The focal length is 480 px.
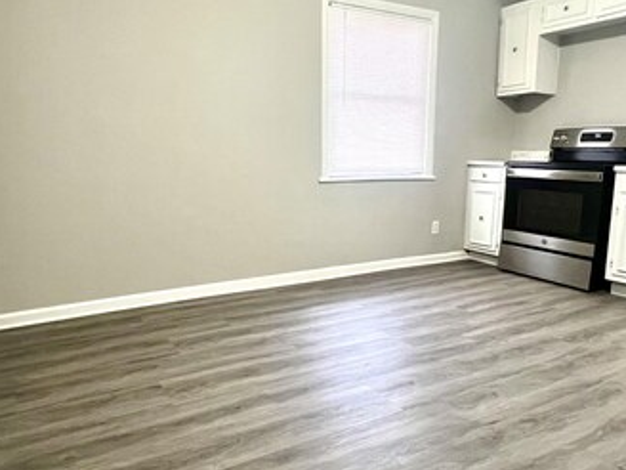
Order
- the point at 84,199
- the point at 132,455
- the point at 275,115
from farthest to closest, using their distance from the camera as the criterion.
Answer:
the point at 275,115 → the point at 84,199 → the point at 132,455

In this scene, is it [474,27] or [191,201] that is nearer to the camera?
[191,201]

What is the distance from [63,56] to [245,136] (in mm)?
1227

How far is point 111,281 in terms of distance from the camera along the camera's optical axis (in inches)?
119

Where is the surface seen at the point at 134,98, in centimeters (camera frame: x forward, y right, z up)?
(297, -113, 86)

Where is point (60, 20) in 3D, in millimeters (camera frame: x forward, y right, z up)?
(2692, -1465, 1241)

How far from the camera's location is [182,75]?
3.10 m

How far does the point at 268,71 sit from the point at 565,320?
2578 millimetres

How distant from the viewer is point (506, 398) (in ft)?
6.76

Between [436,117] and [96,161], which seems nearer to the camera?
[96,161]

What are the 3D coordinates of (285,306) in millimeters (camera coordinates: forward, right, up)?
(3210, -194, -472)

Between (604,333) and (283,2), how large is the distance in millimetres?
2985

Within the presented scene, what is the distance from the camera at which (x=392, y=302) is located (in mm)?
3349

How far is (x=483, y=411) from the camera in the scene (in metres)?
1.95

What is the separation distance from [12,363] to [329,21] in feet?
10.1

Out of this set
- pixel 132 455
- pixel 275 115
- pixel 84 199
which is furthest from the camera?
pixel 275 115

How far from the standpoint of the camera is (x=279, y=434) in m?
1.74

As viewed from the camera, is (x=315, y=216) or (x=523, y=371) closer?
(x=523, y=371)

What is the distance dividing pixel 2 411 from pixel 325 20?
3202 millimetres

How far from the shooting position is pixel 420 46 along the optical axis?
13.7 feet

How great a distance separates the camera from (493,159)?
4807 millimetres

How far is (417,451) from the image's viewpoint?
1.68 meters

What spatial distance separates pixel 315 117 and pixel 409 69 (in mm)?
1064
